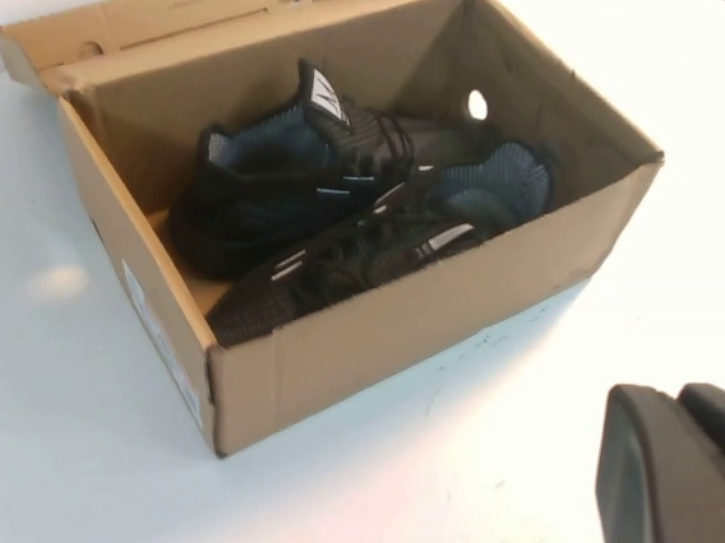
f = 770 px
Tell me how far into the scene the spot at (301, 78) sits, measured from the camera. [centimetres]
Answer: 51.9
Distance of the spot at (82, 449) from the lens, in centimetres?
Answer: 47.4
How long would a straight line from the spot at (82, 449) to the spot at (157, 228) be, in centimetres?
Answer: 17.6
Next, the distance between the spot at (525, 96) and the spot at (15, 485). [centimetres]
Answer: 42.8
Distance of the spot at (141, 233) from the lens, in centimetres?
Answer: 40.6
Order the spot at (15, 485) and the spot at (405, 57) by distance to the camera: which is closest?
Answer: spot at (15, 485)
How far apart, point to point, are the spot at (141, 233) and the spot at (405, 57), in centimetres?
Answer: 29.5
